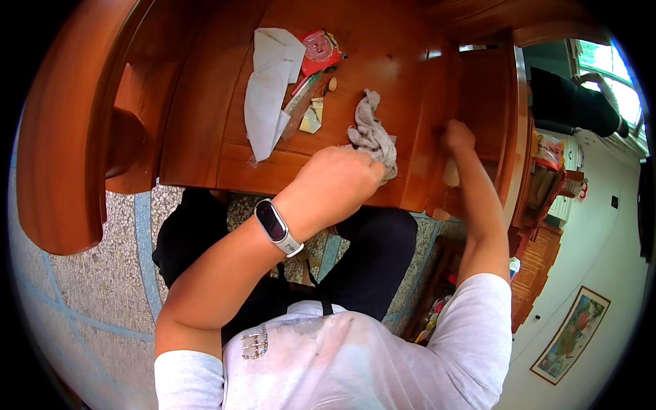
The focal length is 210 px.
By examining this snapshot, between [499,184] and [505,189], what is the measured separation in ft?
0.064

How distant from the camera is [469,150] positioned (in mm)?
337

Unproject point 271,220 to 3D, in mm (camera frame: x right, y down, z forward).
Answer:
(-53, 15, 192)

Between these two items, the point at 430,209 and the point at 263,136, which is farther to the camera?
the point at 430,209

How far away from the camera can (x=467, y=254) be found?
0.852 feet

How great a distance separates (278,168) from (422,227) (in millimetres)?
1090

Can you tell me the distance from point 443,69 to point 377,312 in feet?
2.157

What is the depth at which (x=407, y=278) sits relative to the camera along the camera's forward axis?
126.9cm

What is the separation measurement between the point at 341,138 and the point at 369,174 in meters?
0.166

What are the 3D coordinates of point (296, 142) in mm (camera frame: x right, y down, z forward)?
(-51, -100, 327)

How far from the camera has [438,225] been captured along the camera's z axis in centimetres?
127.8

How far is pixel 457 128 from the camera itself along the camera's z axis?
0.366 m

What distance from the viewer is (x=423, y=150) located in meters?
0.465

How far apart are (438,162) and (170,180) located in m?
0.577

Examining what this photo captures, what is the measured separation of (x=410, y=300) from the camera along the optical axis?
1.414 meters

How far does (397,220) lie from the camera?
464 mm

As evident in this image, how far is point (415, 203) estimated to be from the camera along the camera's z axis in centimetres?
49.5

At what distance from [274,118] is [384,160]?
185 mm

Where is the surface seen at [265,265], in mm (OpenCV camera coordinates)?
(-63, 61, 202)
